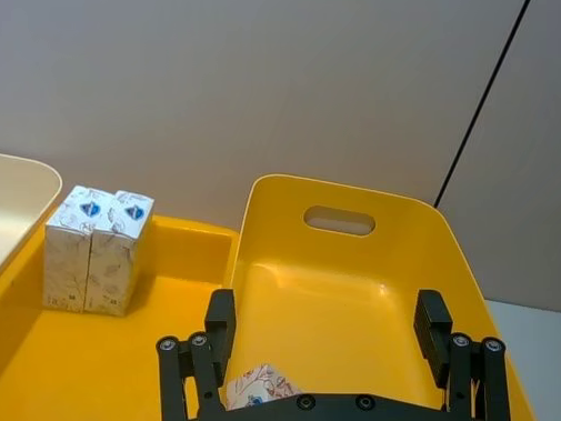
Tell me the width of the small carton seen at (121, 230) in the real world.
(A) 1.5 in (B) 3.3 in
(A) 1.5 in

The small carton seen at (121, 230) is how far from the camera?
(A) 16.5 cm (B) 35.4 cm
(B) 35.4 cm

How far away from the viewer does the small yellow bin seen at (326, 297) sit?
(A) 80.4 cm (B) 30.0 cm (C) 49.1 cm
(C) 49.1 cm

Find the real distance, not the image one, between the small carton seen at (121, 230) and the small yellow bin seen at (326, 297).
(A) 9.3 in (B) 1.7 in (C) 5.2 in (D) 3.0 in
(A) 9.3 in

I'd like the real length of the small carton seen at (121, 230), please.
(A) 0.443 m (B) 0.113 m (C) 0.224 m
(B) 0.113 m

